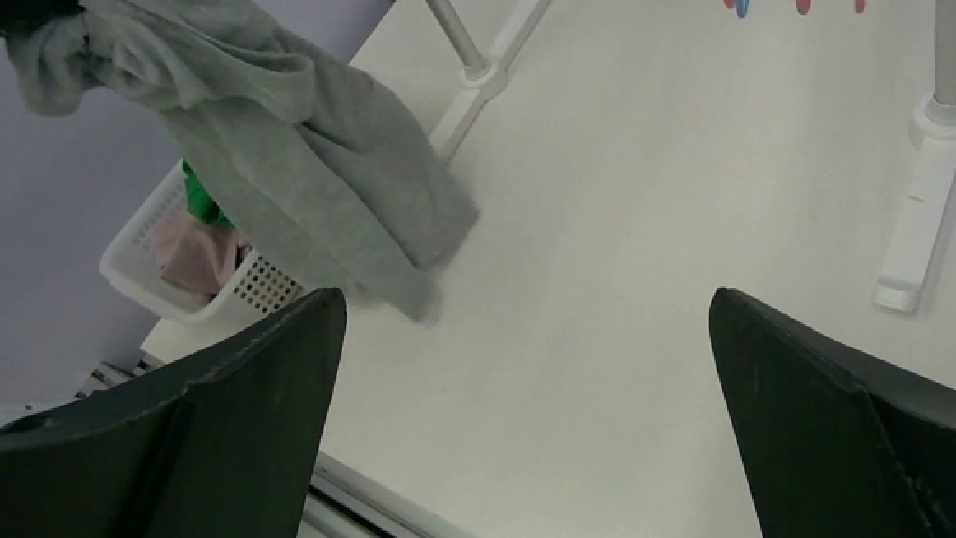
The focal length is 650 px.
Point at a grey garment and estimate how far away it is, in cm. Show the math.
Pixel: (308, 152)
Edge pixels: (84, 8), (455, 248)
Size in the image = √((455 − 84)² + (248 − 8)²) = 442 px
Real size ≈ 39.1 cm
Distance = focal length × real size ÷ size in the image = 650 × 39.1 ÷ 442 = 57.5 cm
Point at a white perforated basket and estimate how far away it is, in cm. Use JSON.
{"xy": [257, 290], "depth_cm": 68.8}
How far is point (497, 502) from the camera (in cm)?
51.9
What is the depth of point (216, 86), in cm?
48.6
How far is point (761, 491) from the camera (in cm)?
11.8
